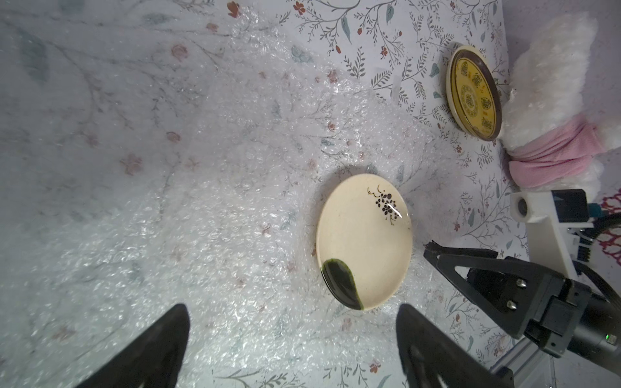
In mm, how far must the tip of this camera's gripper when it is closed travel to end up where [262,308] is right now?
138

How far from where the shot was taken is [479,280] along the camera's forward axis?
223 mm

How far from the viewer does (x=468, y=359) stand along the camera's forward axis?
2.59 inches

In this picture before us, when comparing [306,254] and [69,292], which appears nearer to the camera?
[69,292]

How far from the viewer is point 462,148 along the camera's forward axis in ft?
1.219

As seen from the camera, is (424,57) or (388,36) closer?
(388,36)

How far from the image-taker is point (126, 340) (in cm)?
16.8

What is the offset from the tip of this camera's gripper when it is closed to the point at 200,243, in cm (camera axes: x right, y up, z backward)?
(-8.4, 0.7, -9.8)

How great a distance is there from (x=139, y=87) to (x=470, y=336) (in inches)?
21.94

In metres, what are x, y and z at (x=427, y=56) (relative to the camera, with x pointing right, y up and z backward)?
(0.207, 0.199, -0.339)

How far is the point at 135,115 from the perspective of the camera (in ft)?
0.581

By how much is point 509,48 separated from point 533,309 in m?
0.579

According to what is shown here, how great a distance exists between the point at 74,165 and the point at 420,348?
0.236 meters

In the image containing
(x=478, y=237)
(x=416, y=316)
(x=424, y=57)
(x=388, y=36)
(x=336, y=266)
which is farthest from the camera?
(x=478, y=237)

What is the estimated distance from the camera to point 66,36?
16.1 centimetres

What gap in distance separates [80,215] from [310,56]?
0.256 metres

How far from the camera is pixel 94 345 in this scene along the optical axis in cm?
16.0

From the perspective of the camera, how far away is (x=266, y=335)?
0.216 meters

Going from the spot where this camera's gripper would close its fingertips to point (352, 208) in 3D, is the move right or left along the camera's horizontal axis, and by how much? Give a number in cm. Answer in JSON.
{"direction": "right", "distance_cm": 6.9}

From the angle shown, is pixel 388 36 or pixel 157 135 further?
pixel 388 36

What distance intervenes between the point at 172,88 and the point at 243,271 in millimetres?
168

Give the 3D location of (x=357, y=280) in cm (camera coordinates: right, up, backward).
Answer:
(7.6, -10.1, -26.5)

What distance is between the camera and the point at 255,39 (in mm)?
222

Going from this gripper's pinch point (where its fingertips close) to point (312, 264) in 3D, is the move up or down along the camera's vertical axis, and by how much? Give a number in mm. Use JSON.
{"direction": "down", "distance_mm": 25}

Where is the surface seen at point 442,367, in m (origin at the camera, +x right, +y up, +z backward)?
(0.049, -0.054, -0.072)

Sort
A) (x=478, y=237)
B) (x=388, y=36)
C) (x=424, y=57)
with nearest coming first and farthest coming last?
1. (x=388, y=36)
2. (x=424, y=57)
3. (x=478, y=237)

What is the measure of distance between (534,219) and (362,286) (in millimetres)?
190
